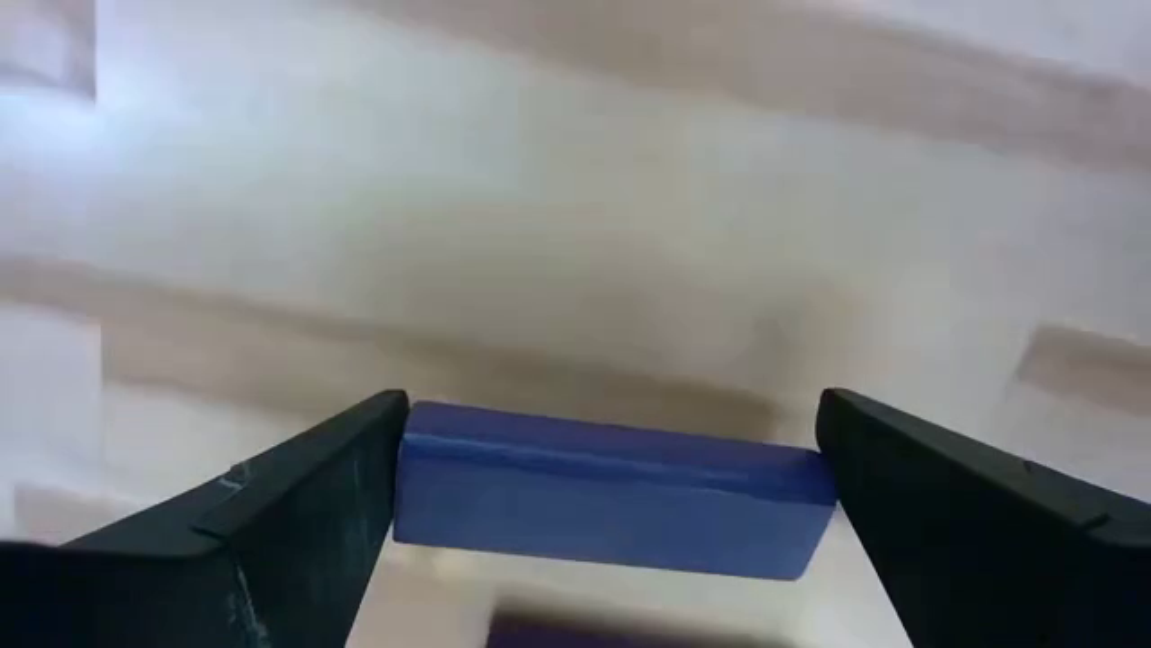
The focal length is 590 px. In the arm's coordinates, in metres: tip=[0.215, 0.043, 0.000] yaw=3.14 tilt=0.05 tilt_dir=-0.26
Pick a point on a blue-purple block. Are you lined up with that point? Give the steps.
Blue-purple block: pixel (612, 494)
Going straight down, the gripper lands at: (629, 420)
Offset right in the image ~ -0.003 m
Offset up in the image ~ -0.006 m
Image right, in the arm's axes = (cos(yaw), sin(yaw)) = (cos(3.14), sin(3.14)) = (-1.000, 0.002)
Image up, in the arm's axes = (-sin(yaw), cos(yaw)) = (-0.002, -1.000)
Move = offset right * image right + offset up * image up = -0.003 * (-1.000, 0.002) + (-0.006) * (-0.002, -1.000) = (0.003, 0.006) m
Goal = tip + move = (0.215, 0.043) + (0.003, 0.006) = (0.218, 0.049) m
Length of the move = sqrt(0.003**2 + 0.006**2) = 0.007 m
Lined up (within 0.02 m)? 0.007 < 0.02, so yes
